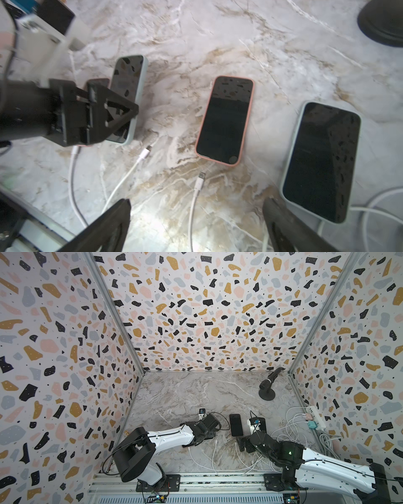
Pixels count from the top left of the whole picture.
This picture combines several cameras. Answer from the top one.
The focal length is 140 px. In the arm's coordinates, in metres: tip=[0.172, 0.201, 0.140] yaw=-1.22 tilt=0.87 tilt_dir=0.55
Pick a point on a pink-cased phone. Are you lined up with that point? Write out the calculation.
Pink-cased phone: at (226, 120)
Spot straight below the gripper: (218, 196)
Gap right in the picture: about 0.019 m
Gap up in the picture: about 0.109 m
Picture right, in the arm's axes = (cos(yaw), sin(yaw)) = (cos(-1.22), sin(-1.22)) = (0.344, -0.939)
Picture up, in the arm's axes = (-sin(yaw), cos(yaw)) = (0.939, 0.344)
Move = gap right * picture right + gap up * picture up = 0.019 * (0.344, -0.939) + 0.109 * (0.939, 0.344) = (0.109, 0.020) m
Target = tip + move = (0.172, 0.201) + (0.109, 0.020) = (0.281, 0.221) m
Length of the move = sqrt(0.109^2 + 0.020^2) = 0.111 m
Lined up (within 0.02 m)? 0.111 >= 0.02, so no
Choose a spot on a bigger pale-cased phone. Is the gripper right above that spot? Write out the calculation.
Bigger pale-cased phone: at (323, 161)
Spot straight below the gripper: (218, 196)
Gap right in the picture: about 0.144 m
Gap up in the picture: about 0.043 m
Picture right, in the arm's axes = (cos(yaw), sin(yaw)) = (cos(-1.22), sin(-1.22)) = (0.344, -0.939)
Picture up, in the arm's axes = (-sin(yaw), cos(yaw)) = (0.939, 0.344)
Move = gap right * picture right + gap up * picture up = 0.144 * (0.344, -0.939) + 0.043 * (0.939, 0.344) = (0.090, -0.120) m
Target = tip + move = (0.172, 0.201) + (0.090, -0.120) = (0.262, 0.081) m
Length of the move = sqrt(0.090^2 + (-0.120)^2) = 0.150 m
Lined up (within 0.02 m)? 0.150 >= 0.02, so no
